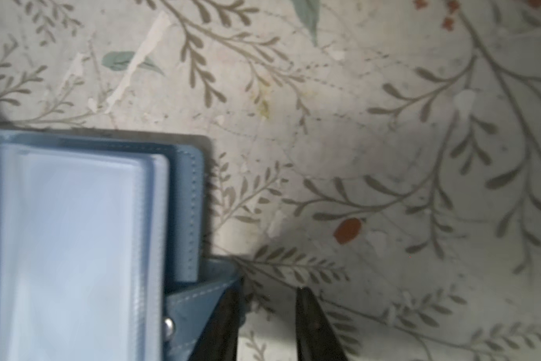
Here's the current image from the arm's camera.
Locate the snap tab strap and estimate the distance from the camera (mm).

(199, 300), 93 mm

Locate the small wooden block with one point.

not in frame

